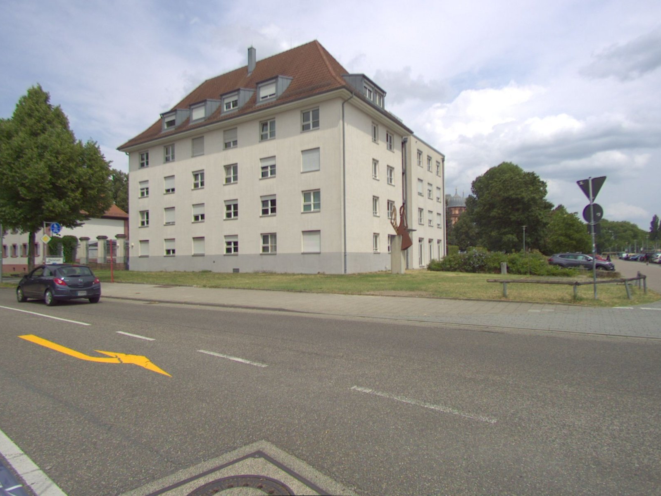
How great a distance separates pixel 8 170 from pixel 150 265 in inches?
657

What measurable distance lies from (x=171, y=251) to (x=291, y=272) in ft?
43.4

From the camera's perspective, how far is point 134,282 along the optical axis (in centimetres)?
2508

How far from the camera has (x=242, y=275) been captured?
29424 millimetres

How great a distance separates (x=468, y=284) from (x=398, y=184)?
54.2 ft

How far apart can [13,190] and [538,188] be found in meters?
74.2

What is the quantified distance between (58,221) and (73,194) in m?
1.70

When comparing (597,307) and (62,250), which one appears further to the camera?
(62,250)

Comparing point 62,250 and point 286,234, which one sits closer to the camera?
point 286,234

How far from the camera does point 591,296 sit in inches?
558

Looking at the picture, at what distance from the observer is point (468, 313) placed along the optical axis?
10.9 meters

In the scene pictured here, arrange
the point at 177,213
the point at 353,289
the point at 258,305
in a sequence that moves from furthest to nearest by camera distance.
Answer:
the point at 177,213, the point at 353,289, the point at 258,305

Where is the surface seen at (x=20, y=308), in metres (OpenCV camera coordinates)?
(-10.45, 1.99, 13.30)

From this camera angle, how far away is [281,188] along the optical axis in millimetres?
28967

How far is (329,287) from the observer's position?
59.8 ft

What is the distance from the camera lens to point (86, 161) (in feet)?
76.7

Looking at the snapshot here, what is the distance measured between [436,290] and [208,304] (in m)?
8.68

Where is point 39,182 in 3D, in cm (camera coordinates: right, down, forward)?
(-1510, -331, 2056)

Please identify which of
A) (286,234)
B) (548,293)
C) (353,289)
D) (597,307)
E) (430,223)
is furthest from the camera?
(430,223)

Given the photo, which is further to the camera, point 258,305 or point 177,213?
point 177,213

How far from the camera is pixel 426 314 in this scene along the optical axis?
1093cm

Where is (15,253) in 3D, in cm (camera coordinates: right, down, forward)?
(-4148, 73, 5198)

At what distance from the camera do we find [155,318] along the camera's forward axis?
10.9m
